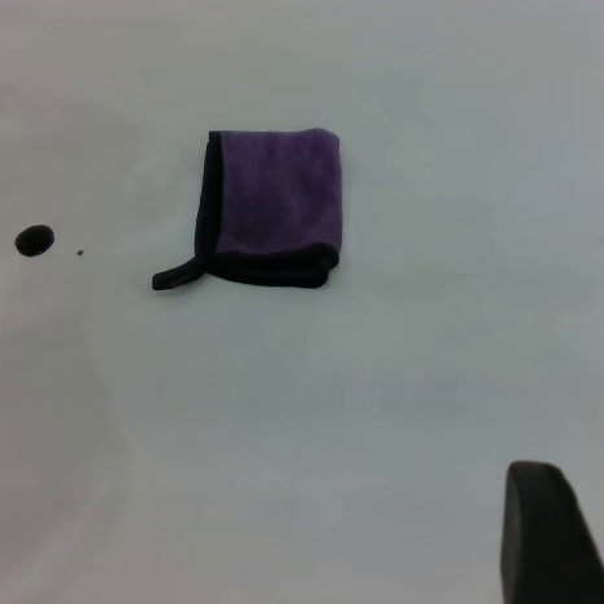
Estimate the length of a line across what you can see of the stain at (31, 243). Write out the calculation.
Actual size: about 2.8 cm
Opposite edges: (18, 252), (51, 230)
Size in the image = sqrt((51 - 18)^2 + (252 - 230)^2) = 40 px
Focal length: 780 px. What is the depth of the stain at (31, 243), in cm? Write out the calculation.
Distance = focal length * actual size / size in the image = 780 * 2.8 / 40 = 54.6 cm
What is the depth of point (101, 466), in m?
0.486
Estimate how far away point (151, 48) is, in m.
0.674
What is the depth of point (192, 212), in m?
0.585
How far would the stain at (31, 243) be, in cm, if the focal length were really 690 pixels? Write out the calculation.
Distance = focal length * actual size / size in the image = 690 * 2.8 / 40 = 48.3 cm
